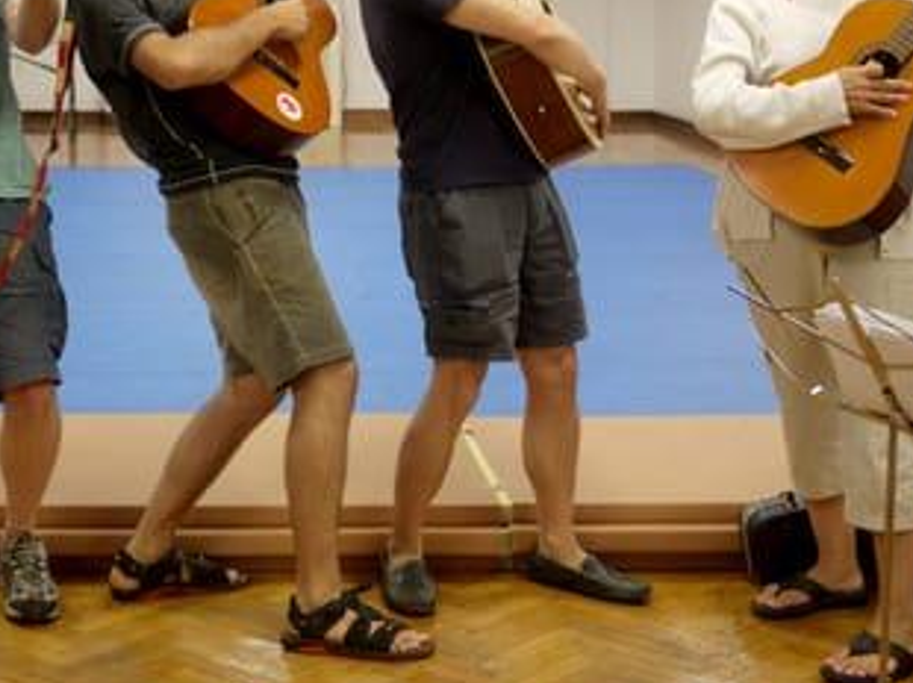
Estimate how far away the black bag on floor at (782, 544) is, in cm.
340.2
